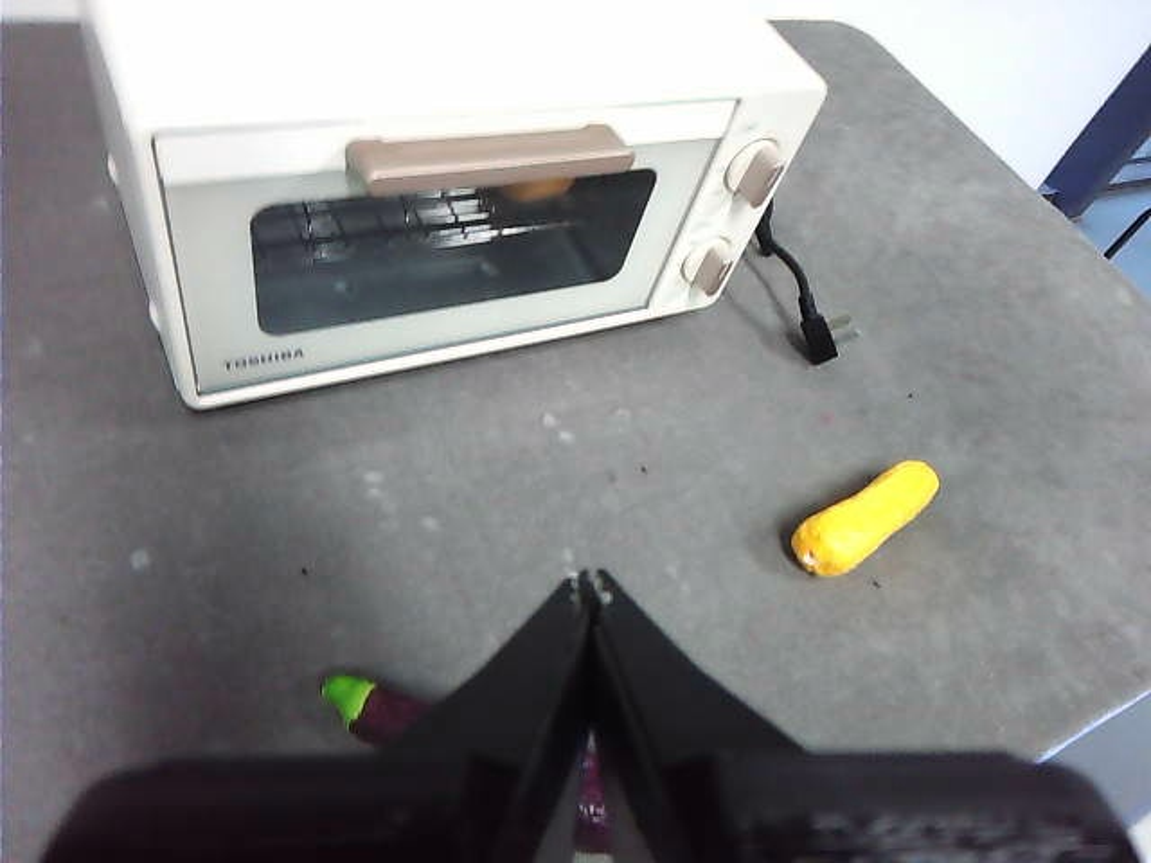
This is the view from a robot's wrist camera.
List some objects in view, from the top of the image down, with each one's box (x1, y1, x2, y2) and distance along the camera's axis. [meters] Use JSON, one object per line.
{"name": "white toaster oven", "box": [85, 0, 825, 408], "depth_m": 0.370}
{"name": "yellow squash", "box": [791, 460, 941, 577], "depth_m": 0.492}

